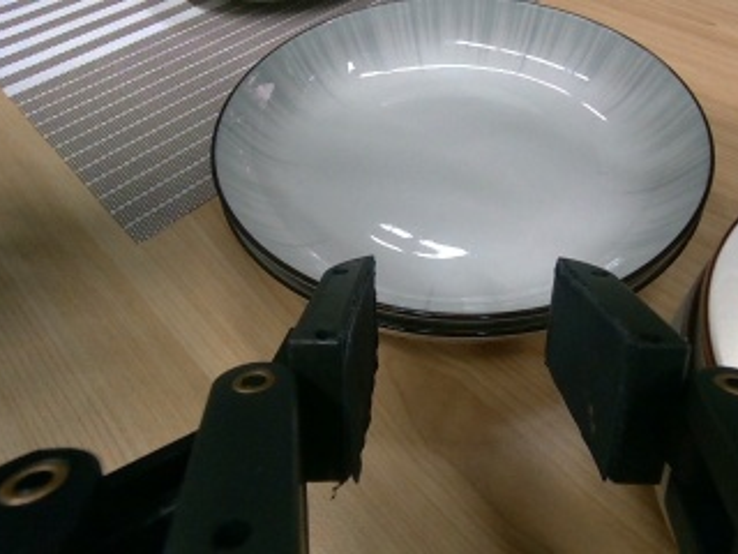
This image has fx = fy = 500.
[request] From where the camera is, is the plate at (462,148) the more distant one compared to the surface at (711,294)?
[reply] yes
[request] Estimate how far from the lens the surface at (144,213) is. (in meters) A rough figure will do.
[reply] Depth: 0.22 meters.
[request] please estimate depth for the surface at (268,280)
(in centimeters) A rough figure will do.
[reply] Estimated at 20 centimeters.
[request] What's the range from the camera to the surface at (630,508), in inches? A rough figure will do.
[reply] The camera is 5 inches from the surface at (630,508).
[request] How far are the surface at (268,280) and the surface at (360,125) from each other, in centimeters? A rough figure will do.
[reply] Best guess: 8 centimeters.
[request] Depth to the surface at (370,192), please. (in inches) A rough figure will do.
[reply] I'd estimate 8 inches.
